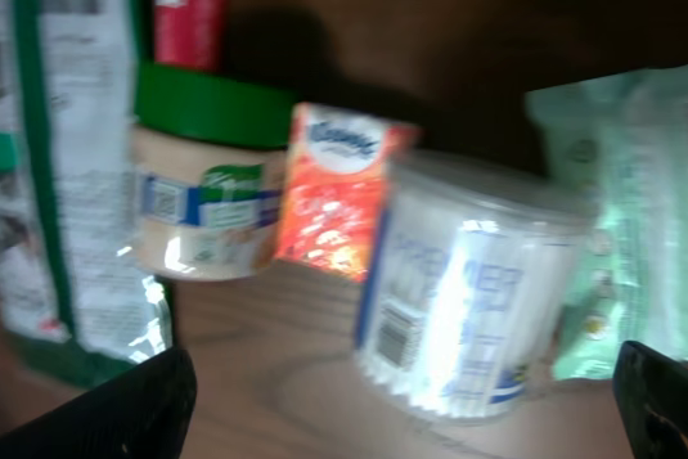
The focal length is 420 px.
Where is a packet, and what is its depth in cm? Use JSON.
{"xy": [345, 142], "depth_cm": 17.6}
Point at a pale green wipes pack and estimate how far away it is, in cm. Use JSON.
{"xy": [656, 133], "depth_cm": 15.3}
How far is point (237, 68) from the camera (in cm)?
21.1
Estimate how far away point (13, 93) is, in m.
0.23
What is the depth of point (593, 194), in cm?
16.2
